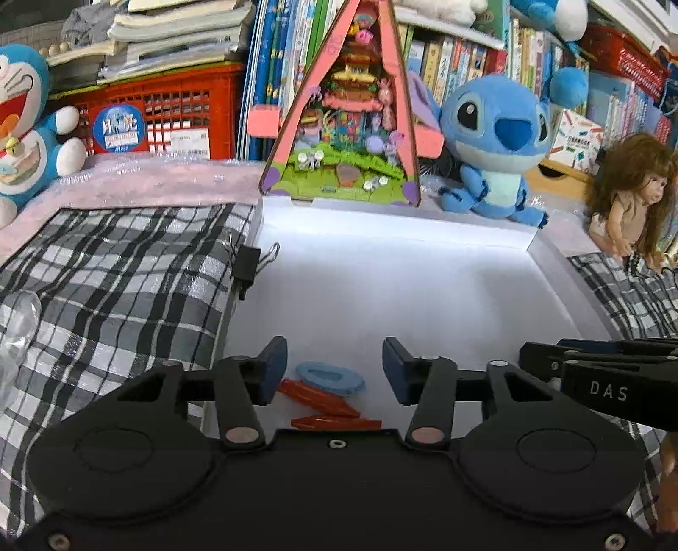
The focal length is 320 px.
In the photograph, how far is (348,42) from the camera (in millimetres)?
251

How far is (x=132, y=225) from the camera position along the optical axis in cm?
26.0

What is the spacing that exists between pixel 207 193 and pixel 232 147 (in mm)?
106

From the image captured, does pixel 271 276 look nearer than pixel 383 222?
Yes

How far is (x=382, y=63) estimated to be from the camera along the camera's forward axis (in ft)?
0.859

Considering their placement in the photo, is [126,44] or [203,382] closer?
[203,382]

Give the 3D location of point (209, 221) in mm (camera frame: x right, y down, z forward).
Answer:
(-120, -43, 278)

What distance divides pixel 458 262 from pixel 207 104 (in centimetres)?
35.6

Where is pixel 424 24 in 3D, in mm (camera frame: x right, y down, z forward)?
(119, -328, 322)

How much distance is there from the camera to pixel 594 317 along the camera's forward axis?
0.696 ft

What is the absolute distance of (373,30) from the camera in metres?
0.238

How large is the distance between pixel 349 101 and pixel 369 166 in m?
0.077

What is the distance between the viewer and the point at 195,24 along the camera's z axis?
269 mm

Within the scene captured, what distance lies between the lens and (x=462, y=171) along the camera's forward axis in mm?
365

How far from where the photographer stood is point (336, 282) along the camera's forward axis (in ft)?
0.772

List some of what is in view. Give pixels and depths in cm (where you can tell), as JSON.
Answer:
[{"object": "doll", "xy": [627, 199]}, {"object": "red crate", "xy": [170, 114], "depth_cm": 34.8}, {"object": "pink triangular toy house", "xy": [343, 127], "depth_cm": 31.6}, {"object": "black binder clip", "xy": [247, 265], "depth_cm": 19.5}, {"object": "shallow white tray", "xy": [381, 288], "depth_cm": 23.8}, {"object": "blue plush", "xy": [496, 143], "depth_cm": 30.1}]

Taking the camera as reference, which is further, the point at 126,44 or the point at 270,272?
the point at 126,44

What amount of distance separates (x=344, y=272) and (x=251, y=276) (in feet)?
0.266
